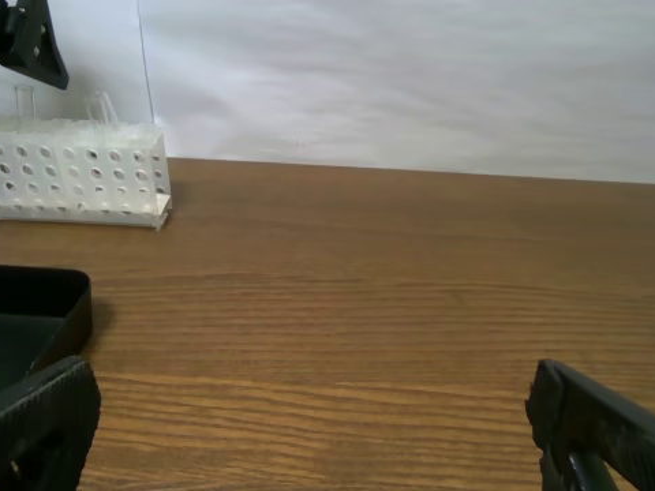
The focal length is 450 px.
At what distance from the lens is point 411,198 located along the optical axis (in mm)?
560

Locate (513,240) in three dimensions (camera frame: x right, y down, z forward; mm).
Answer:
(201, -5, 491)

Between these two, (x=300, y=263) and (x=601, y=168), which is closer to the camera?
(x=300, y=263)

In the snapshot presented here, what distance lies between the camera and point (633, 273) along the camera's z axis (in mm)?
454

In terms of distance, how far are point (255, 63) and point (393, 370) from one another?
1.362 feet

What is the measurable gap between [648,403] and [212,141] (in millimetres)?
541

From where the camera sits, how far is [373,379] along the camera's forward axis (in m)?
0.315

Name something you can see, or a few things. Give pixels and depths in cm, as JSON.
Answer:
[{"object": "rack", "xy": [68, 175], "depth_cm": 42.9}]

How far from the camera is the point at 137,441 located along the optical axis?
260 mm

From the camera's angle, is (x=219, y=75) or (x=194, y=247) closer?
(x=194, y=247)

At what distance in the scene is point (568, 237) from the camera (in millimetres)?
505

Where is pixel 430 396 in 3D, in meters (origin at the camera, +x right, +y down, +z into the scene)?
(0.070, 0.103, 0.306)

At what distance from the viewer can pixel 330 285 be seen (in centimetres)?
40.2

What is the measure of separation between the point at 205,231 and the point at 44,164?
0.166 metres

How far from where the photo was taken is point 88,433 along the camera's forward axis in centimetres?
9.4

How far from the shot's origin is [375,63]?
21.84 inches

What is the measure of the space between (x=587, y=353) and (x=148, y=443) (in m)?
0.325

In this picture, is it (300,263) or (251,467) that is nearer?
(251,467)
